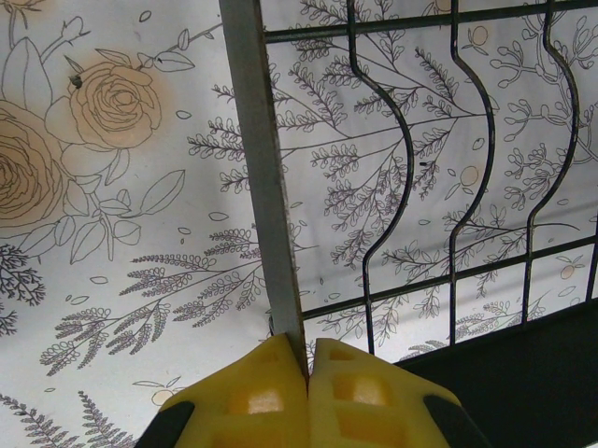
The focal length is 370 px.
1. What's the left/right, up/down, in/out move that gets the jaws onto the rack bar at (278, 36)? (Unit: mm) No need to be exact. Return JSON. Use signs: + is left and up and forward.
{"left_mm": 10, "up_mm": 75, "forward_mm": 66}
